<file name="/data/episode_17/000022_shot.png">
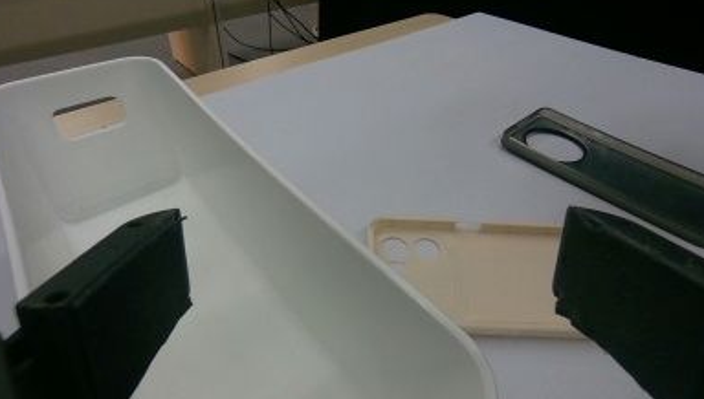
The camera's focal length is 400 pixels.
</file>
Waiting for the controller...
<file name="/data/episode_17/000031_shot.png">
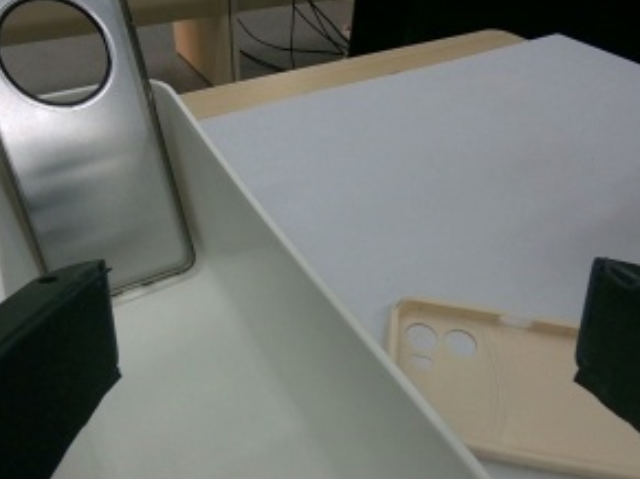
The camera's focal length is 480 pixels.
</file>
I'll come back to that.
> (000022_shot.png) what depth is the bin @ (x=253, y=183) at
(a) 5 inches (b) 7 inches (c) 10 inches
b
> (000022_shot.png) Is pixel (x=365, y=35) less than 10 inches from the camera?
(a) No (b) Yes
a
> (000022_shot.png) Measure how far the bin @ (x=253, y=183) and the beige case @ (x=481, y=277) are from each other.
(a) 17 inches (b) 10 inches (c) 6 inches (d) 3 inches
c
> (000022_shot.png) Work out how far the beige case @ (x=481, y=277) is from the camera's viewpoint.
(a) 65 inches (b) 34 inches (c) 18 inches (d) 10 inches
d
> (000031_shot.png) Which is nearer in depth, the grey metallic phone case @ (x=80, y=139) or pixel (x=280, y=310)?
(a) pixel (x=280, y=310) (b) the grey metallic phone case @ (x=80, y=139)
a
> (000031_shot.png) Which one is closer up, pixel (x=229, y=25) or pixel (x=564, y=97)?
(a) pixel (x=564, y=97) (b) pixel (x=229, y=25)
a
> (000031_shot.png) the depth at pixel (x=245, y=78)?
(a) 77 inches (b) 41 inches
a
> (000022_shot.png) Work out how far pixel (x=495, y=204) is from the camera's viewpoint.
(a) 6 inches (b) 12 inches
b
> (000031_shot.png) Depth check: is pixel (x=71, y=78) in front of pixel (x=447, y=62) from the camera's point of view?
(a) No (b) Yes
a
